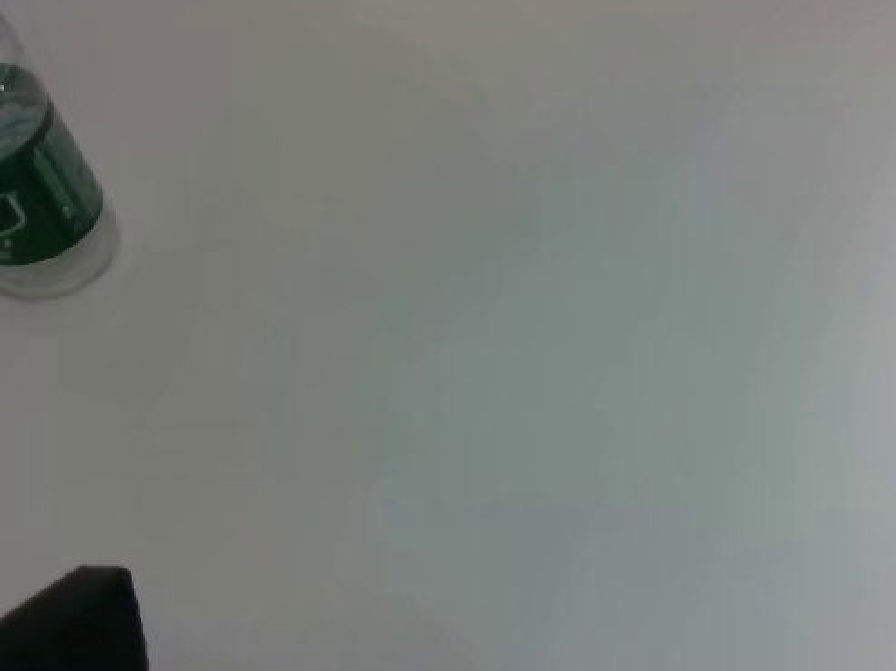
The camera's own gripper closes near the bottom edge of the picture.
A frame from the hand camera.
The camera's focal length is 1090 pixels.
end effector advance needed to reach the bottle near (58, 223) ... 26 centimeters
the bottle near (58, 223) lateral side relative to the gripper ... Left
